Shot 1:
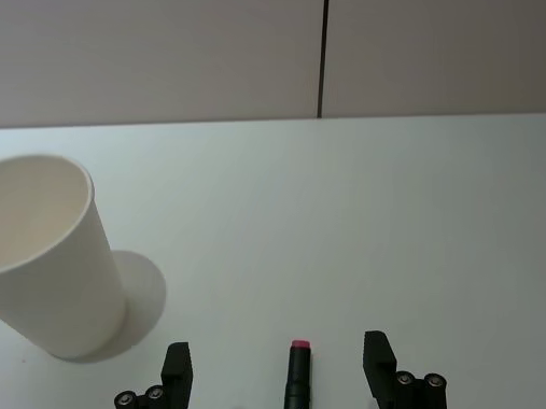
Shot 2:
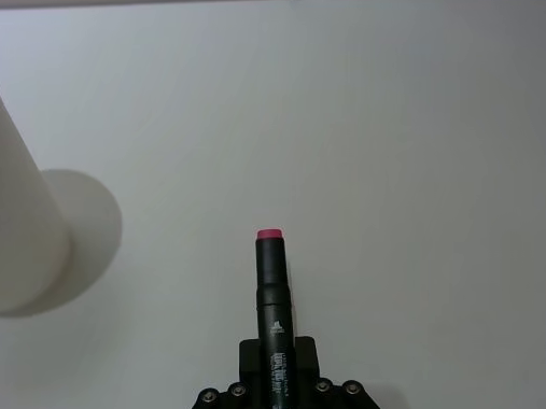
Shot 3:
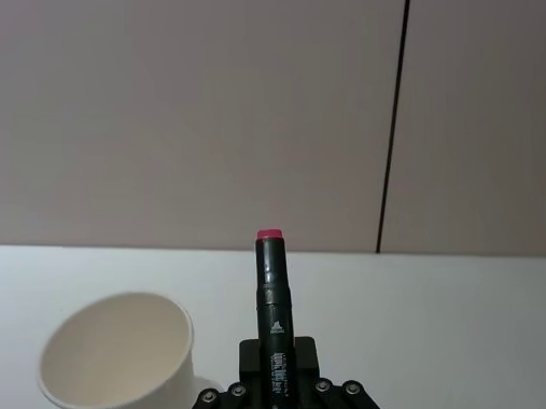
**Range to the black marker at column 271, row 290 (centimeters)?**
17.0 cm

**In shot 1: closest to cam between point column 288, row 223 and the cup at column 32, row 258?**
the cup at column 32, row 258

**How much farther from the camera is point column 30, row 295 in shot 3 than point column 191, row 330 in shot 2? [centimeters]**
18.5 cm

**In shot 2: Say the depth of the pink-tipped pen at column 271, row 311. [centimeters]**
16.8 cm

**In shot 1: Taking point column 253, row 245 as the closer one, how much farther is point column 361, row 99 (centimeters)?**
9.6 cm

